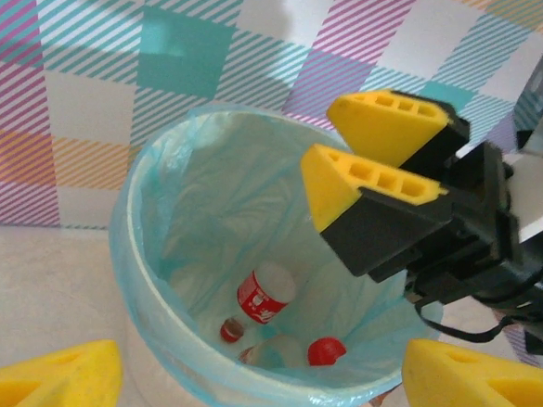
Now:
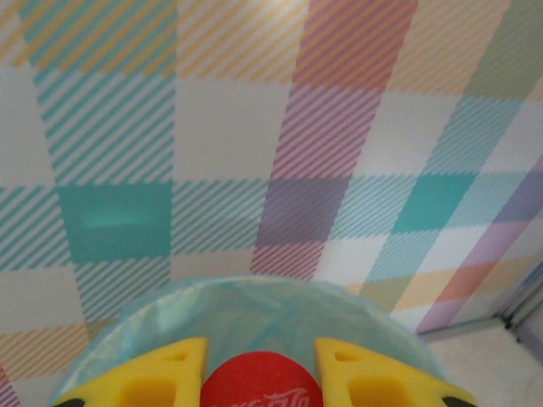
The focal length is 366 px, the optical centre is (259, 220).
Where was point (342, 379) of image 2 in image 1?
on the gripper
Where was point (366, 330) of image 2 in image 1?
hidden
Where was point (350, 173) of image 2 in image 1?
[375, 61]
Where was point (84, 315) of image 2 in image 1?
[131, 138]
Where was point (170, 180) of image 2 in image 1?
[234, 25]
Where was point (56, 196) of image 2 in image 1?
[141, 14]
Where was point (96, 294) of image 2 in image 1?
[146, 120]
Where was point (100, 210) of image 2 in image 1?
[172, 39]
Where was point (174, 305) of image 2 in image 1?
[224, 122]
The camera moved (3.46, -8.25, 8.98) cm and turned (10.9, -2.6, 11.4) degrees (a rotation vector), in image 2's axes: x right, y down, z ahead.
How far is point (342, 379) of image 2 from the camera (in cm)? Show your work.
Match in image 1: it moves with the camera, so can't triangulate
Depth ≈ 6.8 cm
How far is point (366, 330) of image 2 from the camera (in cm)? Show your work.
Match in image 1: hidden, so can't triangulate
Depth ≈ 28.9 cm
